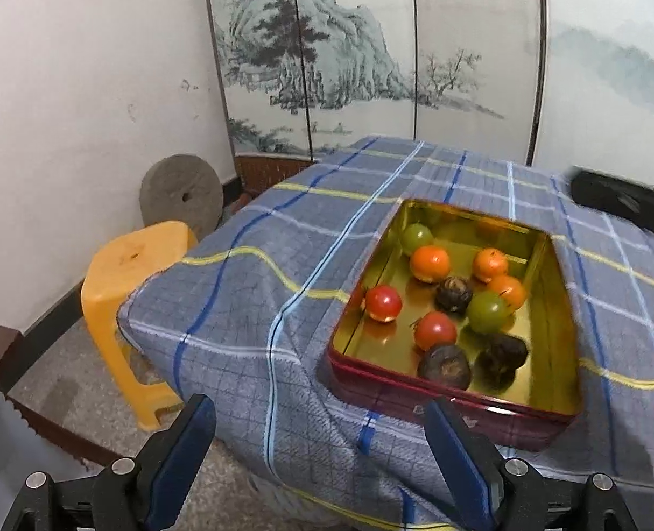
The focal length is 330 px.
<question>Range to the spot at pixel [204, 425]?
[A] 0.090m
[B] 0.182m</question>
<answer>[A] 0.090m</answer>
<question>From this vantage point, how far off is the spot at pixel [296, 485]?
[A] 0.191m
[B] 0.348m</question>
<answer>[A] 0.191m</answer>
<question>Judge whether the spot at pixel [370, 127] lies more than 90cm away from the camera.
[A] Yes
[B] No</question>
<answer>[A] Yes</answer>
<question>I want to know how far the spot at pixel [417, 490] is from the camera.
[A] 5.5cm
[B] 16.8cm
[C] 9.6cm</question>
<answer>[B] 16.8cm</answer>
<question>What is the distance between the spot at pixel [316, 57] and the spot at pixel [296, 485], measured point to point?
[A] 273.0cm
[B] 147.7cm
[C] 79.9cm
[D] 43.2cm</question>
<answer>[B] 147.7cm</answer>
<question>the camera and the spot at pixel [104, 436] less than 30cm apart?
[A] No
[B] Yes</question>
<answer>[A] No</answer>
